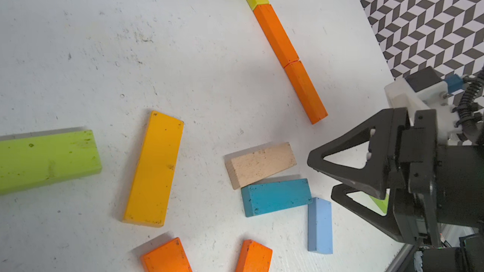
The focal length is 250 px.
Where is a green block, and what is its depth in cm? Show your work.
Location: (32, 162)
Endpoints: (34, 137), (44, 185)
Apparent size = √((44 − 34)² + (185 − 137)²) = 49 px
True size ≈ 3.1 cm
Depth = focal length × true size ÷ apparent size = 250 × 3.1 ÷ 49 = 15.8 cm
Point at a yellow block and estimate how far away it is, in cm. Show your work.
Location: (147, 203)
Endpoints: (142, 224), (171, 117)
Apparent size = √((171 − 142)² + (224 − 117)²) = 111 px
True size ≈ 8.9 cm
Depth = focal length × true size ÷ apparent size = 250 × 8.9 ÷ 111 = 20.0 cm
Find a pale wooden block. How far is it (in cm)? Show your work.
Location: (250, 167)
Endpoints: (256, 151), (265, 177)
Apparent size = √((265 − 256)² + (177 − 151)²) = 28 px
True size ≈ 2.9 cm
Depth = focal length × true size ÷ apparent size = 250 × 2.9 ÷ 28 = 25.9 cm
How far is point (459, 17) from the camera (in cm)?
56.4
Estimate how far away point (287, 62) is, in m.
0.37
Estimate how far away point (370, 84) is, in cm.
53.6
